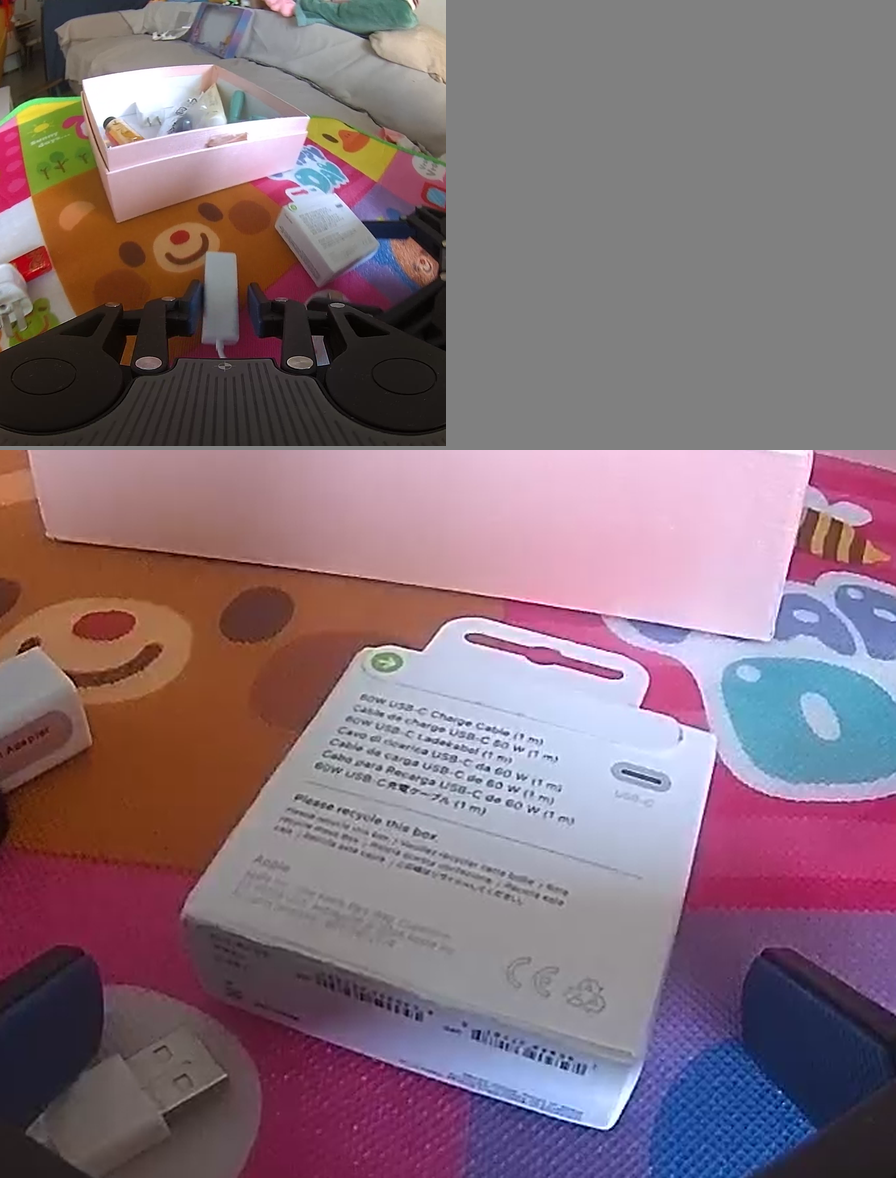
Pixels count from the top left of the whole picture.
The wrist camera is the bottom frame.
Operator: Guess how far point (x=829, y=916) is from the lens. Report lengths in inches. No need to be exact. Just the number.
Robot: 7
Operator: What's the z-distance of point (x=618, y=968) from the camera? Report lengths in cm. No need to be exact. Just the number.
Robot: 13
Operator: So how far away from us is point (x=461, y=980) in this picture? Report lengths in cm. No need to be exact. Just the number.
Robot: 13
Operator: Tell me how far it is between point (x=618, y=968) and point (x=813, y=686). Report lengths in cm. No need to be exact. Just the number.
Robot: 11
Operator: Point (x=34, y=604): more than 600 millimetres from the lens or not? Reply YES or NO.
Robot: NO
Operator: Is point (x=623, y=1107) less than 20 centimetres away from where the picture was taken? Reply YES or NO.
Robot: YES
